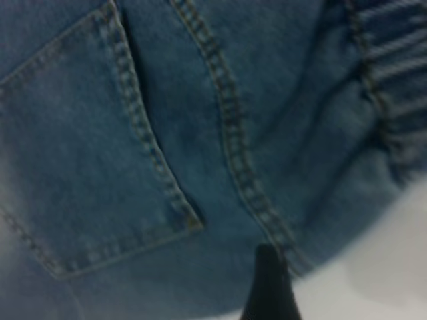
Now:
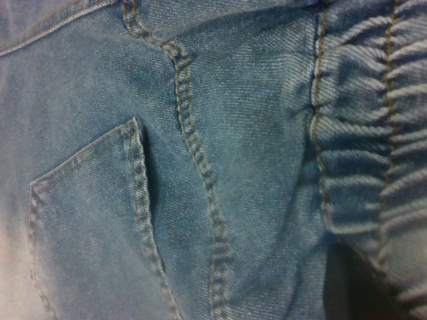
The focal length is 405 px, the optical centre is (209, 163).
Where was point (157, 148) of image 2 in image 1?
[140, 32]
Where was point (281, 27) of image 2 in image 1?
out of view
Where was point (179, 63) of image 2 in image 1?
out of view
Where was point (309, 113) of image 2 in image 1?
out of view
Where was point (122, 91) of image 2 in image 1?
out of view
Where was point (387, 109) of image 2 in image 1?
out of view
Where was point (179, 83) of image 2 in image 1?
out of view
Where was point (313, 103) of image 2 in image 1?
out of view
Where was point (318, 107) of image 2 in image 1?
out of view
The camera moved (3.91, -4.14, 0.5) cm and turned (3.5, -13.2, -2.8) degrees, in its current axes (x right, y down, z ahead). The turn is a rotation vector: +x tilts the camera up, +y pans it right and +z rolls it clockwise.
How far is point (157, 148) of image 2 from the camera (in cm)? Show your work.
In image 1: (140, 32)
Lens distortion: small
Corrected for the turn = (140, 32) rotated by (-3.5, 13.2, 2.8) degrees = (240, 59)
Shift in y = 59 − 148 = -89 px
Pixels from centre = 59 − 163 = -104 px
Depth = (focal length × move down − pixels from centre × move ahead) ÷ shift = (405 × (-4.14) − (-104) × 0.5) ÷ (-89) = (-1676.7 − (-52)) ÷ (-89) = -1624.7 ÷ (-89) = 18.3 cm
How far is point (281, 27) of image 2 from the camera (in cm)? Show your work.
In image 1: out of view, so can't triangulate
Depth ≈ 14.2 cm
